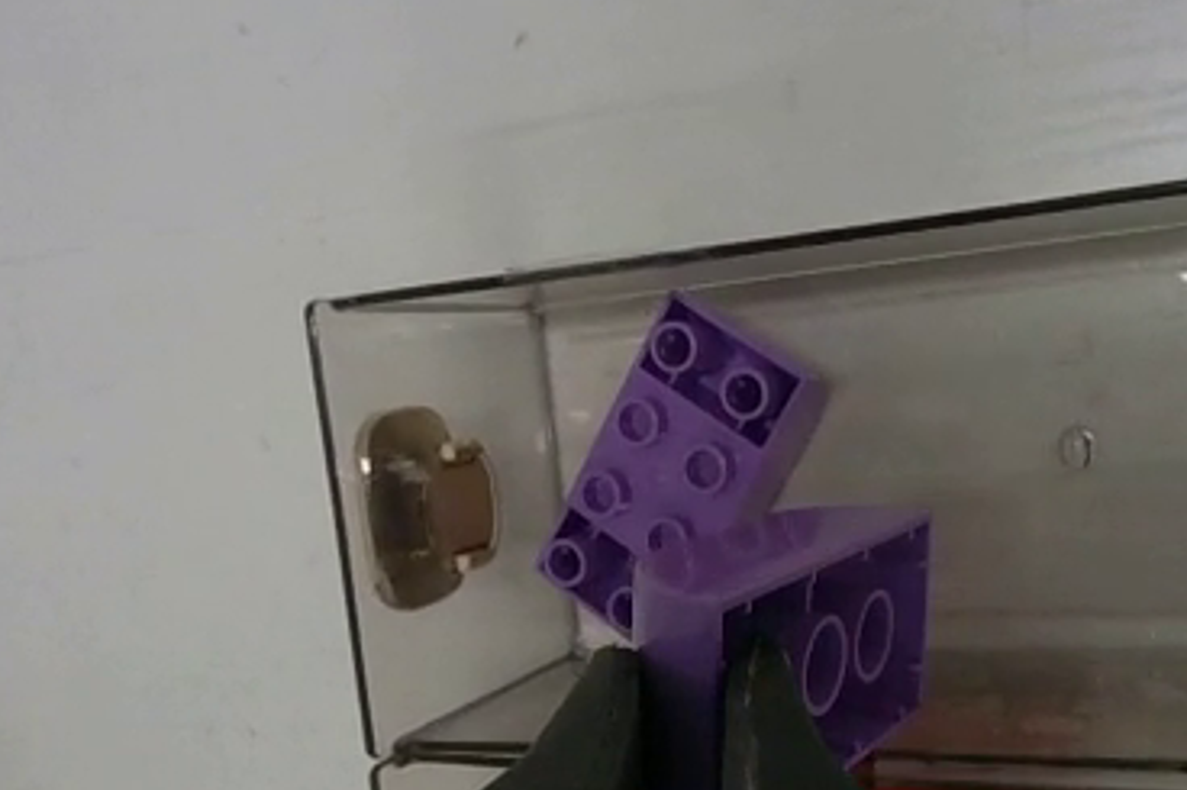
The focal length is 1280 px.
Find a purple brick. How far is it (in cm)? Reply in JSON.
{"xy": [711, 424], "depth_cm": 23.3}
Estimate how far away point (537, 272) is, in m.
0.258
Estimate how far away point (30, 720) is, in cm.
35.8
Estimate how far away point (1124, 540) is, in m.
0.224
